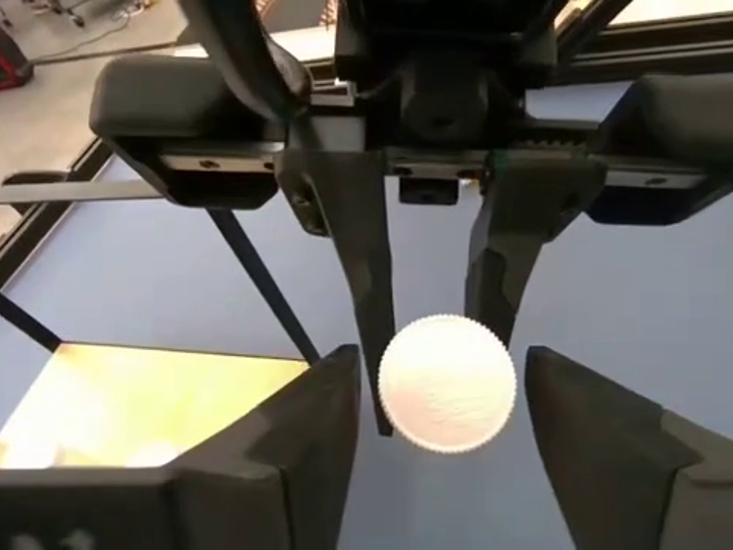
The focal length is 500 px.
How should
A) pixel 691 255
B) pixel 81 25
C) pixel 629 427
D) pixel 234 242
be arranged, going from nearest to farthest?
pixel 629 427, pixel 234 242, pixel 691 255, pixel 81 25

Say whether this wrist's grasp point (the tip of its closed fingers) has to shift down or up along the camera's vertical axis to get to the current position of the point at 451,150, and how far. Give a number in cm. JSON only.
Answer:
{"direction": "up", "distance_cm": 5.8}

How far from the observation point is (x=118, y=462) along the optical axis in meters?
0.281

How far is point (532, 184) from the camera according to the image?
0.140 meters

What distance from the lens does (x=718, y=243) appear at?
12.58 inches

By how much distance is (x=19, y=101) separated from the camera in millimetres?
3035

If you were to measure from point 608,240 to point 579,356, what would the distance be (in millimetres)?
98

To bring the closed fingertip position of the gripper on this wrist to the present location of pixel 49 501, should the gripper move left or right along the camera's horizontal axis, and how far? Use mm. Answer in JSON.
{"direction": "left", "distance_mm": 40}

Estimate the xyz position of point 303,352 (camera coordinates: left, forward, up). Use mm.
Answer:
(35, 280, -43)

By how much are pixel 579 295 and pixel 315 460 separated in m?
0.293

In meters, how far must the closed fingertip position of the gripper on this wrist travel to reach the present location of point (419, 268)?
0.267

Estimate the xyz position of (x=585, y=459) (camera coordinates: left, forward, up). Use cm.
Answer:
(-3.5, 7.6, -2.9)

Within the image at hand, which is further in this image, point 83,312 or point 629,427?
point 83,312

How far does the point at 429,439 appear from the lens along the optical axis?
95 millimetres

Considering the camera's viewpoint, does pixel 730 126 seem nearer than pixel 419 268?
Yes

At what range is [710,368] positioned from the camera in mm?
270

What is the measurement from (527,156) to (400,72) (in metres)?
0.044

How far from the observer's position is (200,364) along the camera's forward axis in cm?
31.1

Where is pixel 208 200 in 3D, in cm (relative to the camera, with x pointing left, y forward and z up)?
(5.7, 18.4, 2.7)

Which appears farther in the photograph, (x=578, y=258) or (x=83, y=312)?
(x=83, y=312)

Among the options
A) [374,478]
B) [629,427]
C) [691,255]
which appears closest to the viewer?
[629,427]

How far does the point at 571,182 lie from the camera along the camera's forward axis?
0.140 meters

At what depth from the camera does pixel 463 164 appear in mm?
150

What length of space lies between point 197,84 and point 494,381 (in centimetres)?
11.6

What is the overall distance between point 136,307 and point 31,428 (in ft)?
0.431

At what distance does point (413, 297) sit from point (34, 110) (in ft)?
10.880

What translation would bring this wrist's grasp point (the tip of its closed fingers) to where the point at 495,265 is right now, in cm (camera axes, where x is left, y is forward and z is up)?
(-2.1, 3.7, 2.3)
